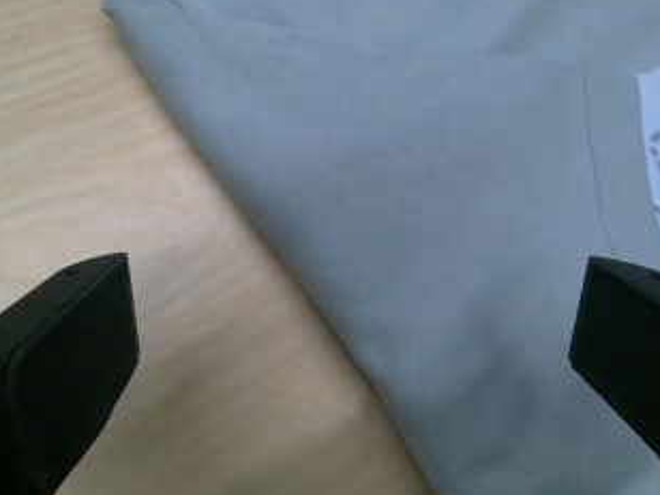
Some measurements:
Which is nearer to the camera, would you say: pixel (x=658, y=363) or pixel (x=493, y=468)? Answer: pixel (x=658, y=363)
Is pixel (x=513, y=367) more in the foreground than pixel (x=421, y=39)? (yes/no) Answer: yes
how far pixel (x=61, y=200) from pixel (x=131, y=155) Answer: approx. 2.2 centimeters
